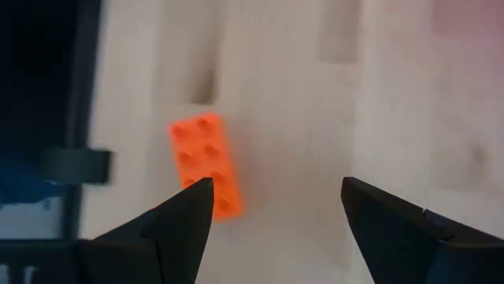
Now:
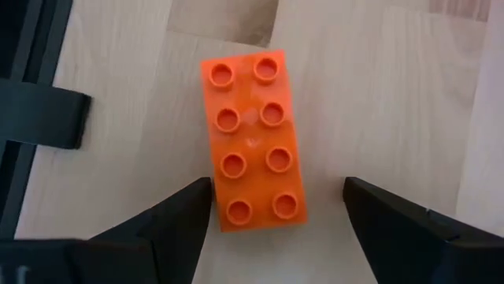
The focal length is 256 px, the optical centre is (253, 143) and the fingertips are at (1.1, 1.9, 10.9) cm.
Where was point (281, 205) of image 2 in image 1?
[221, 204]
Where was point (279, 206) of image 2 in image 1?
[220, 205]
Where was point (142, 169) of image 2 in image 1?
[147, 193]
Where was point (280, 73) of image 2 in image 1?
[213, 126]
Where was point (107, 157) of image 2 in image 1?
[125, 188]
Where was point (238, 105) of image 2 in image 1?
[189, 149]
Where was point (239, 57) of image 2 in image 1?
[188, 120]
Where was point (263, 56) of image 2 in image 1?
[200, 118]
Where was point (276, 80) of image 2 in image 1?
[210, 131]
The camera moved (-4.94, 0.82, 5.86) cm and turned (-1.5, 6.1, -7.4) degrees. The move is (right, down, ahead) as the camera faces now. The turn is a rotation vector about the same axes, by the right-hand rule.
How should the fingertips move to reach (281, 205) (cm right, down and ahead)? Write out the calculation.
Same point in image 1: (221, 204)
Lens distortion: small
Without the rotation = (221, 204) rotated by (1.5, -6.1, 7.4) degrees = (186, 192)
Parallax in x = 186 − 281 = -95 px
Pixels from centre = 186 − 253 = -67 px
Depth = (focal length × move right − pixels from centre × move ahead) ÷ parallax = (256 × (-4.94) − (-67) × 5.86) ÷ (-95) = (-1264.64 − (-392.62)) ÷ (-95) = -872.02 ÷ (-95) = 9.2 cm
Right of the camera = (x − centre x) × depth ÷ focal length = (281 − 253) × 9.2 ÷ 256 = 1.0 cm
Down from the camera = (y − centre y) × depth ÷ focal length = (205 − 143) × 9.2 ÷ 256 = 2.2 cm
From the fingertips = (right, down, depth) − fingertips = (1.0, 2.2, 9.2) − (1.1, 1.9, 10.9) = (-0.1, 0.3, -1.7) cm
Would the fingertips close on that exact spot? yes
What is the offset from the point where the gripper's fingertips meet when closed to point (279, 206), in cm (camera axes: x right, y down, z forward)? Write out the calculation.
Same point in image 1: (220, 205)
Lens distortion: small
Without the rotation = (220, 205) rotated by (1.5, -6.1, 7.4) degrees = (185, 193)
Parallax in x = 185 − 279 = -94 px
Pixels from centre = 185 − 253 = -68 px
Depth = (focal length × move right − pixels from centre × move ahead) ÷ parallax = (256 × (-4.94) − (-68) × 5.86) ÷ (-94) = (-1264.64 − (-398.48)) ÷ (-94) = -866.16 ÷ (-94) = 9.2 cm
Right of the camera = (x − centre x) × depth ÷ focal length = (279 − 253) × 9.2 ÷ 256 = 0.9 cm
Down from the camera = (y − centre y) × depth ÷ focal length = (206 − 143) × 9.2 ÷ 256 = 2.3 cm
From the fingertips = (right, down, depth) − fingertips = (0.9, 2.3, 9.2) − (1.1, 1.9, 10.9) = (-0.2, 0.4, -1.7) cm
Would the fingertips close on that exact spot? yes
